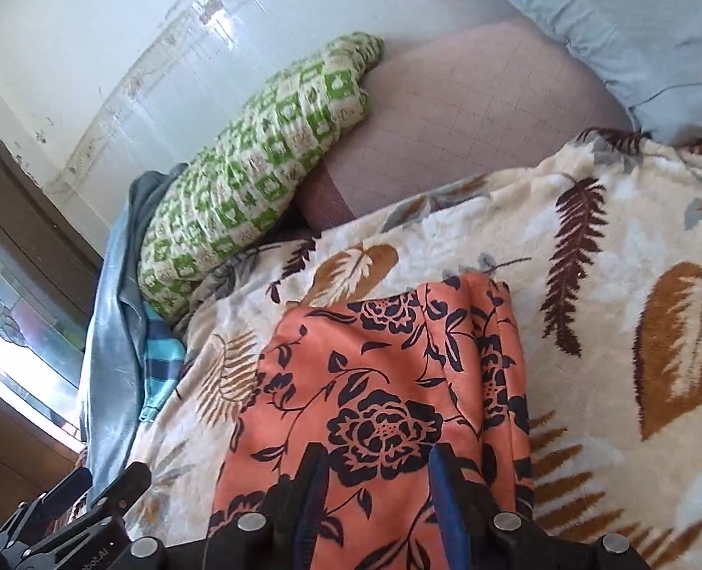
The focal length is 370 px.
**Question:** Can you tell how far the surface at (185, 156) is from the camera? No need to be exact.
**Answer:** 91 cm

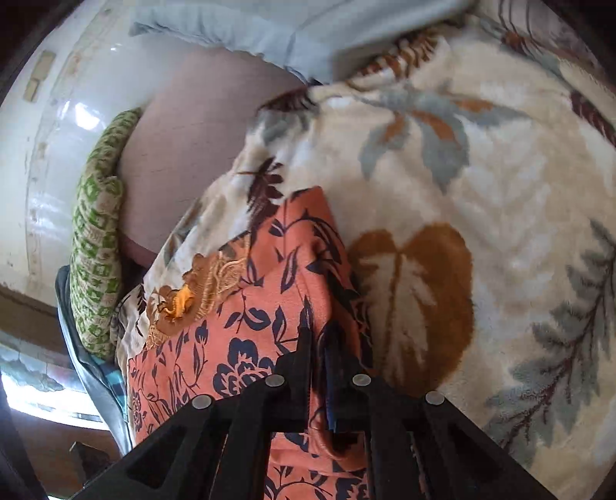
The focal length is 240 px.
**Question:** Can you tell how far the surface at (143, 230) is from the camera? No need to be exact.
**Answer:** 35 cm

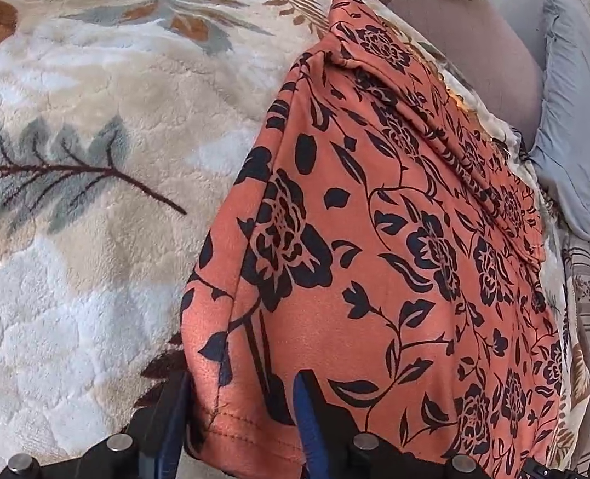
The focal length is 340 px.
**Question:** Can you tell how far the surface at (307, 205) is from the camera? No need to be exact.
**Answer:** 18 cm

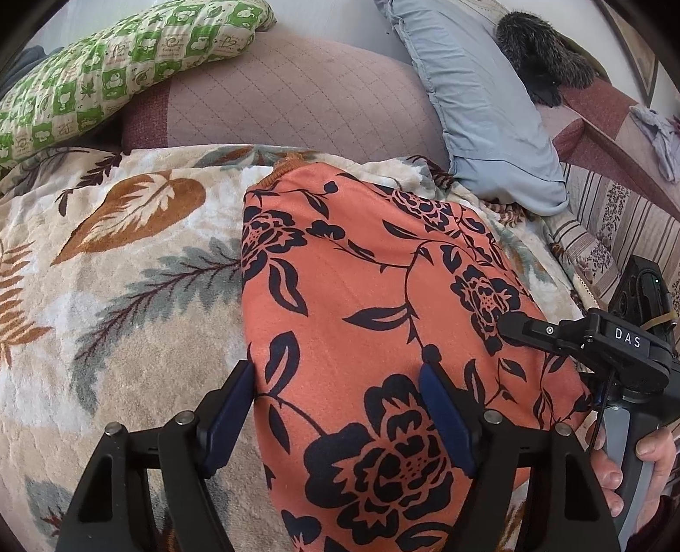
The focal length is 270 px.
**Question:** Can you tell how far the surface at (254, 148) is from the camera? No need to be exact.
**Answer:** 29 cm

